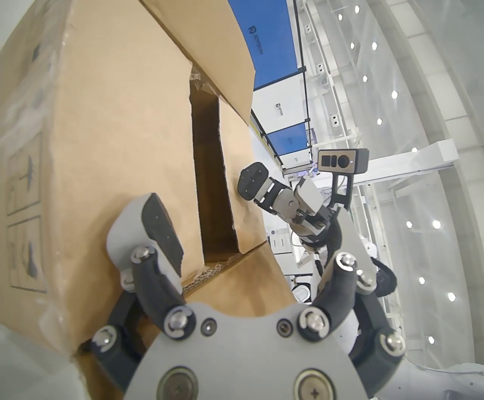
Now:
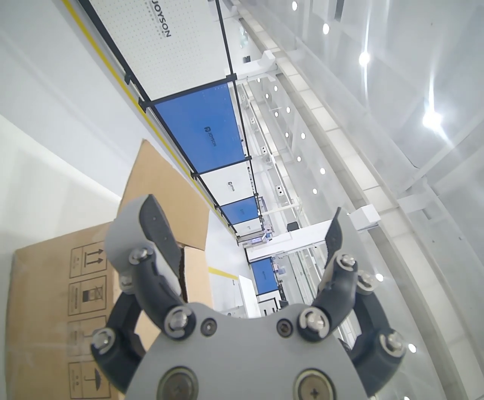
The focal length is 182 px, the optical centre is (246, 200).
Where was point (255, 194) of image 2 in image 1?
[307, 119]
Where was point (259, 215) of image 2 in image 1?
[308, 146]
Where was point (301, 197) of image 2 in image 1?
[361, 127]
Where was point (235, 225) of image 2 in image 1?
[281, 157]
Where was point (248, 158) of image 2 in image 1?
[302, 70]
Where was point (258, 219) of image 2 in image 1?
[307, 151]
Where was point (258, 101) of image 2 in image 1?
[317, 1]
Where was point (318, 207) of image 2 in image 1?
[380, 140]
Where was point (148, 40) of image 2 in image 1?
out of view
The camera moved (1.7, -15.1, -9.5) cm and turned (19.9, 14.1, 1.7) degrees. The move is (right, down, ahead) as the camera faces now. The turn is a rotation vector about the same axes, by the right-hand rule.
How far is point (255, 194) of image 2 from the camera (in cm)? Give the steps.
Match in image 1: (307, 119)
Lens distortion: small
Corrected for the turn = (307, 119) rotated by (-19.9, -14.1, -1.7) degrees = (256, 188)
Disparity in y = 188 - 194 = -6 px, too small to triangulate
Depth by eye ~ 460.7 cm
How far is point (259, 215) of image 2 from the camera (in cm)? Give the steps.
Match in image 1: (308, 146)
Lens distortion: small
Corrected for the turn = (308, 146) rotated by (-19.9, -14.1, -1.7) degrees = (259, 211)
Disparity in y = 211 - 215 = -4 px, too small to triangulate
Depth by eye ~ 586.4 cm
